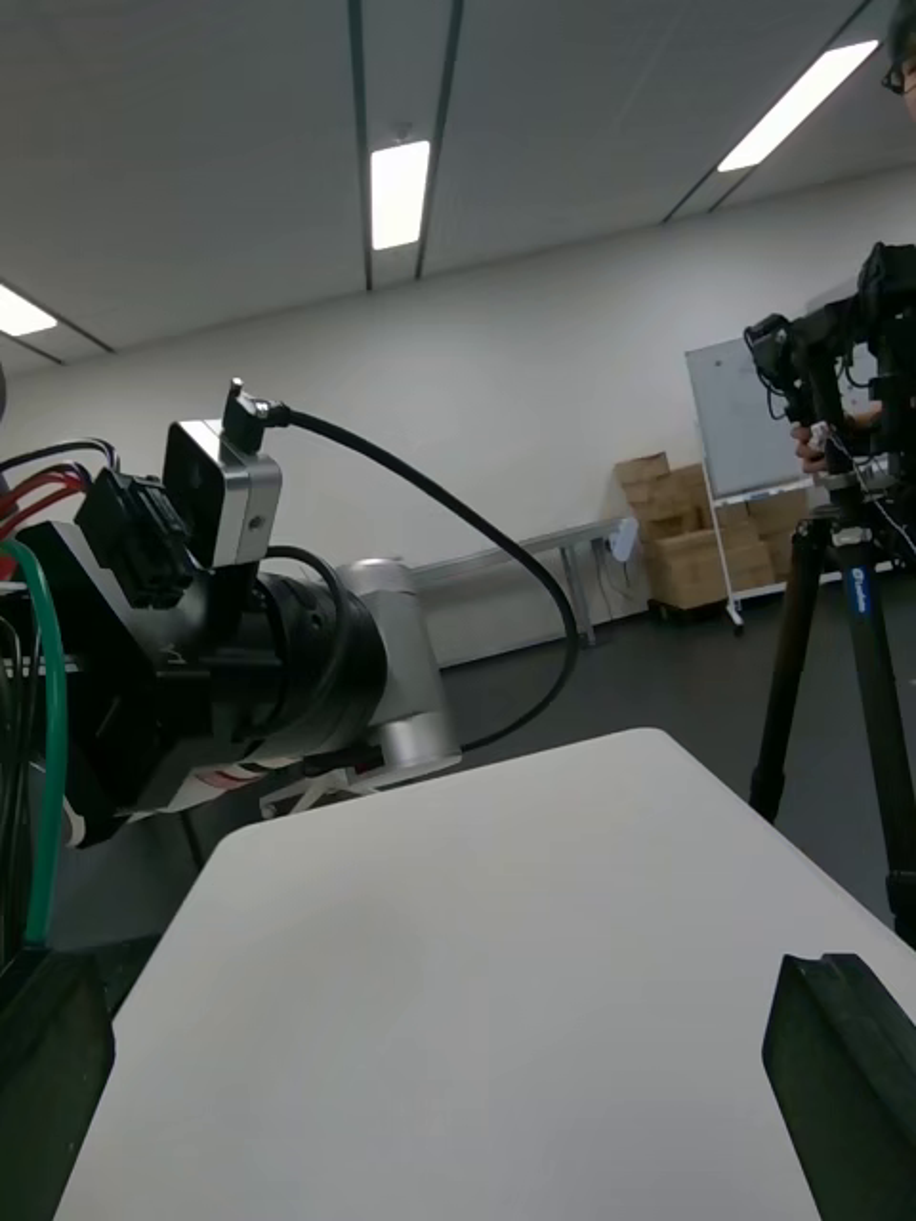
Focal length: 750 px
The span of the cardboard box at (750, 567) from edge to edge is 10.2 inches.
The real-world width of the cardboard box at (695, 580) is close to 13.3 inches.
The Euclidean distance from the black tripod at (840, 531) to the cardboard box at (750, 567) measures 161.6 inches.
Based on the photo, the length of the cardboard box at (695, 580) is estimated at 19.3 inches.
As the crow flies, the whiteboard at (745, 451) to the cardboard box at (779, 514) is 24.5 inches.
